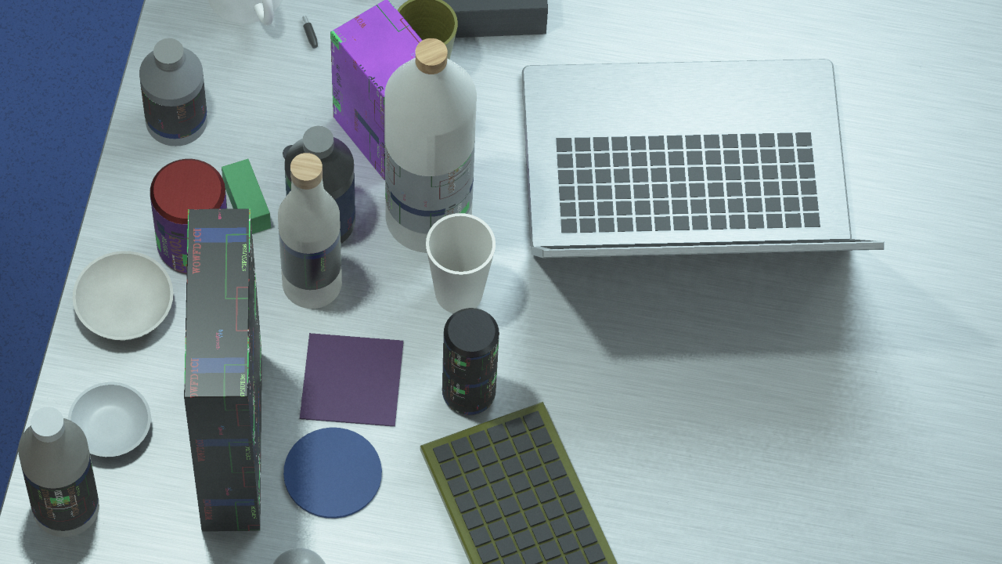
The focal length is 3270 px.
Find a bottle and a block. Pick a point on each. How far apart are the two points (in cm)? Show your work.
Bottle: pixel (58, 474), depth ≈ 302.8 cm
Block: pixel (246, 193), depth ≈ 329.4 cm
Gap across the image ≈ 30.8 cm
Depth gap = 329.4 - 302.8 = 26.6 cm
Total distance = √(gap across the image² + depth gap²) = √(30.8² + 26.6²) = 40.7 cm
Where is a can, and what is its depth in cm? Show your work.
Position in the image: (470, 361)
Opposite edges: (443, 360), (497, 362)
Span in the image = √((497 - 443)² + (362 - 360)²) = 54 px
Real span ≈ 5.2 cm
Depth = focal length × real span / span in the image = 3270 × 5.2 / 54 = 314.9 cm
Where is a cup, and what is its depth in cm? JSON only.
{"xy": [459, 260], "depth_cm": 327.2}
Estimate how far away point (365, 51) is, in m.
3.22
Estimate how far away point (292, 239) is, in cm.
315.3
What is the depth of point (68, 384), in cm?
322.4
